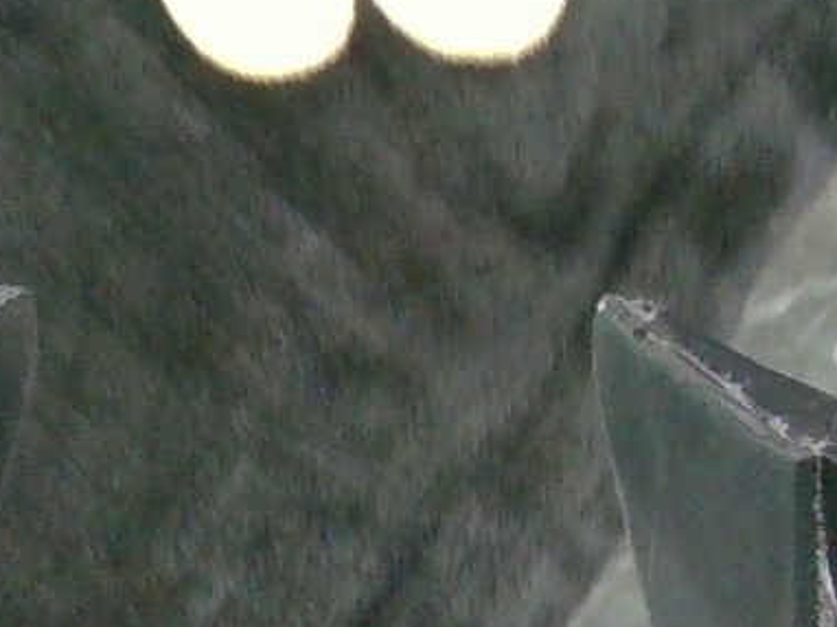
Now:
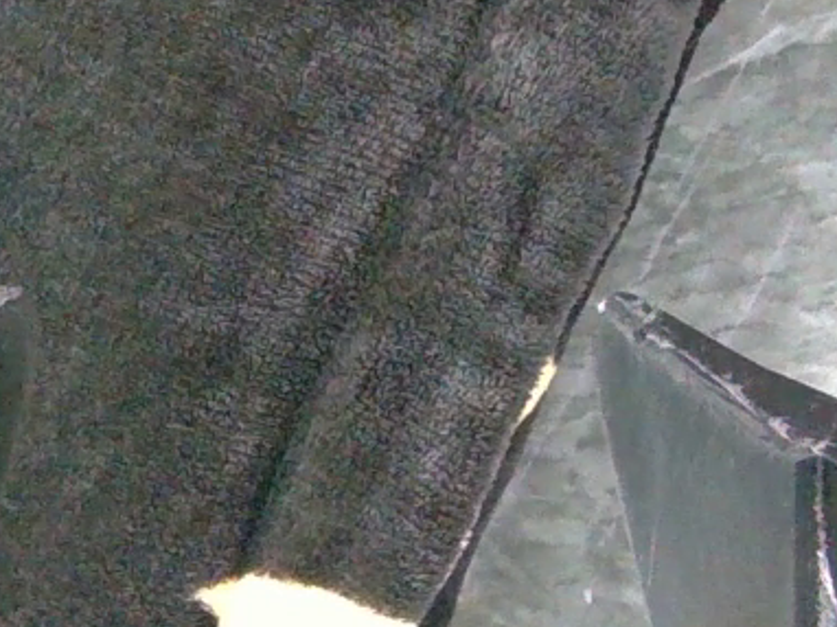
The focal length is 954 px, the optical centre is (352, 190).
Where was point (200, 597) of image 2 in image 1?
out of view
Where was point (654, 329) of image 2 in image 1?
on the gripper
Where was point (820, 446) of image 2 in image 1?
on the gripper
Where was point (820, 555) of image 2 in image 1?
on the gripper
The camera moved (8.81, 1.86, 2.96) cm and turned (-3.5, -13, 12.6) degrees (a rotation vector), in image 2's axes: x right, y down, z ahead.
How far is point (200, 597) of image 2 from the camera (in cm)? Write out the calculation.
In image 1: out of view, so can't triangulate
Depth by eye ~ 19.8 cm
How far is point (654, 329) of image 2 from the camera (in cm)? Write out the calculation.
In image 1: it moves with the camera, so can't triangulate
Depth by eye ~ 12.1 cm
